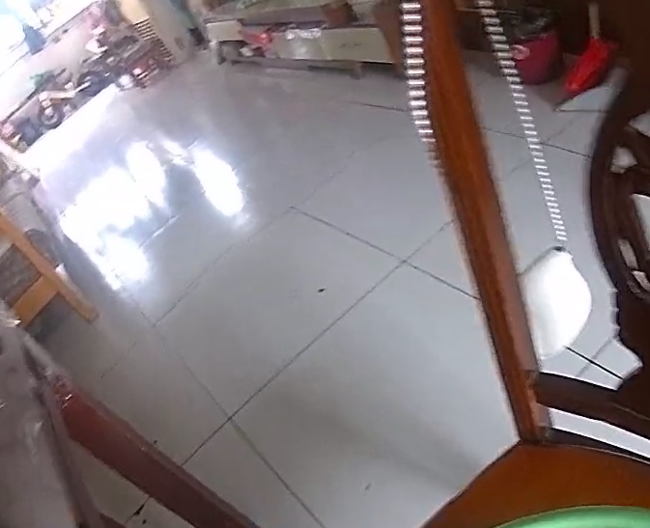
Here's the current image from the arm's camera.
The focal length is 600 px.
How far from the camera would you say the surface at (572, 138) is, in feet? -> 5.4
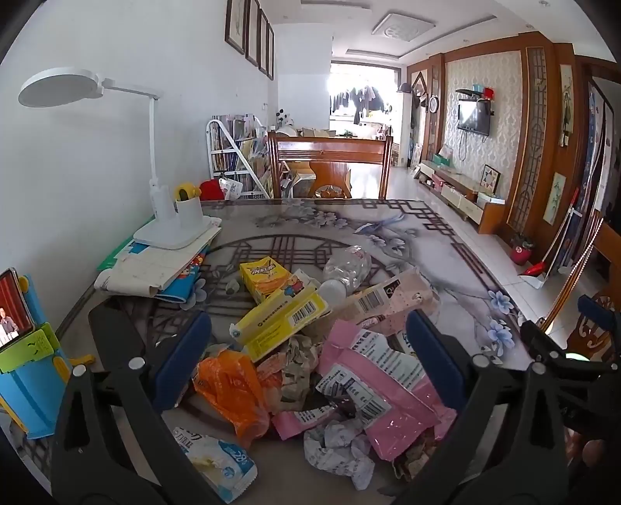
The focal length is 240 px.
How far from the camera would you say the surface at (403, 235) is, in feet? -> 1.8
